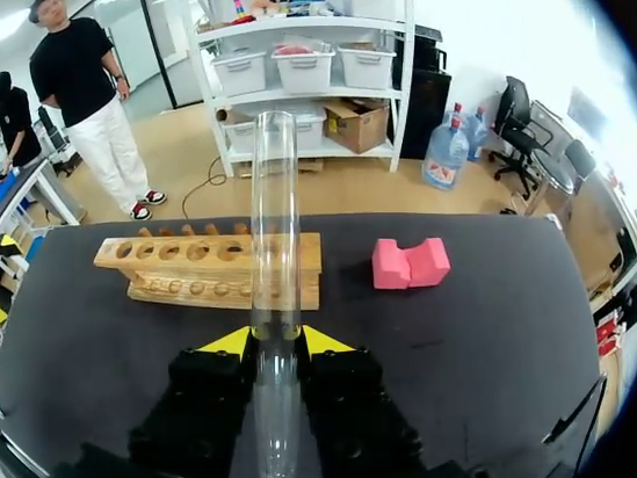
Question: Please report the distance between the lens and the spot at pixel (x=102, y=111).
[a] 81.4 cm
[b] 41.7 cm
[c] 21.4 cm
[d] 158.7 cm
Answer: a

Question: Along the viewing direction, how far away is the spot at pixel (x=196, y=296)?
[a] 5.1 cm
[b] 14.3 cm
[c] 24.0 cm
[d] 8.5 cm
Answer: c

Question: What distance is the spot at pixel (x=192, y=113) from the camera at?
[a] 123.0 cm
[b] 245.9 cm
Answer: b

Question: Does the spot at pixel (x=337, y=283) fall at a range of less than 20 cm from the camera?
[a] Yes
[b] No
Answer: b

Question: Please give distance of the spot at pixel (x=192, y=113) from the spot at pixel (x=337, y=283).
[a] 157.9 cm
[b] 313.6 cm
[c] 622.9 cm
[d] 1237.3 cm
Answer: b

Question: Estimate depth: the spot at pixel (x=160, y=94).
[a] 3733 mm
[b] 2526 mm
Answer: b

